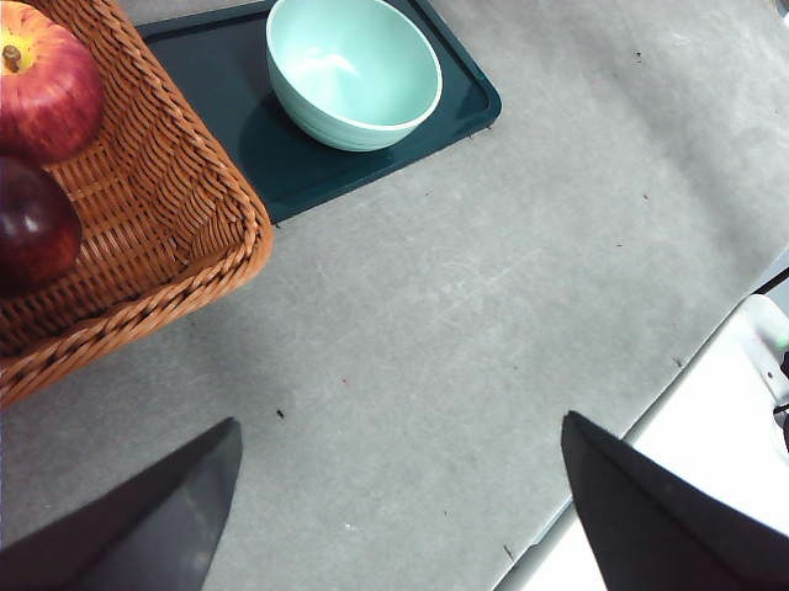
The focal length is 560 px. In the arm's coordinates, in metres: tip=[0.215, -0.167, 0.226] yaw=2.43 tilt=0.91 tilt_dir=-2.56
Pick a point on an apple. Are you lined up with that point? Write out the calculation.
Apple: at (48, 83)
Spot straight below the gripper: (279, 535)
Error right in the image ≈ -0.139 m
Error up in the image ≈ 0.184 m
Image right, in the arm's axes = (cos(yaw), sin(yaw)) = (cos(2.43), sin(2.43)) = (-0.757, 0.653)
Image up, in the arm's axes = (-sin(yaw), cos(yaw)) = (-0.653, -0.757)
Move = error right * image right + error up * image up = -0.139 * (-0.757, 0.653) + 0.184 * (-0.653, -0.757) = (-0.015, -0.230) m
Goal = tip + move = (0.215, -0.167) + (-0.015, -0.230) = (0.200, -0.397) m
Distance to move = sqrt((-0.015)^2 + (-0.230)^2) = 0.230 m
Lined up (within 0.02 m)? 0.230 >= 0.02, so no
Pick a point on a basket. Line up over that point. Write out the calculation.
Basket: at (171, 234)
Spot straight below the gripper: (279, 535)
Error right in the image ≈ -0.080 m
Error up in the image ≈ 0.156 m
Image right, in the arm's axes = (cos(yaw), sin(yaw)) = (cos(2.43), sin(2.43)) = (-0.757, 0.653)
Image up, in the arm's axes = (-sin(yaw), cos(yaw)) = (-0.653, -0.757)
Move = error right * image right + error up * image up = -0.080 * (-0.757, 0.653) + 0.156 * (-0.653, -0.757) = (-0.041, -0.170) m
Goal = tip + move = (0.215, -0.167) + (-0.041, -0.170) = (0.174, -0.337) m
Distance to move = sqrt((-0.041)^2 + (-0.170)^2) = 0.175 m
Lined up already (within 0.02 m)? 0.175 >= 0.02, so no
